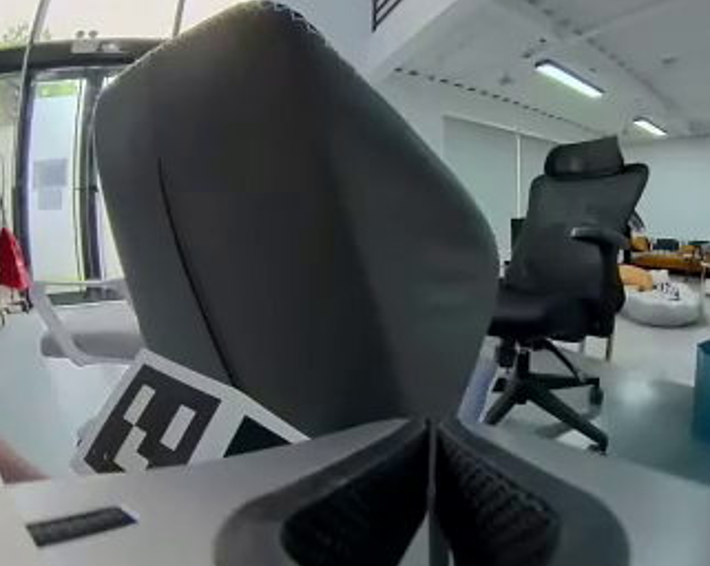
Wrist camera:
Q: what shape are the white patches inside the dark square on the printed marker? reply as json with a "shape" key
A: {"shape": "rectangular"}
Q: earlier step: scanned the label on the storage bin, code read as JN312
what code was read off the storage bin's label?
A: JN312
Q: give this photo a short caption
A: gripper's view of a bright indoor space
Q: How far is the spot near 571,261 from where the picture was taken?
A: 1.08 metres
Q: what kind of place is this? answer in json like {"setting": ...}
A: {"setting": "office"}
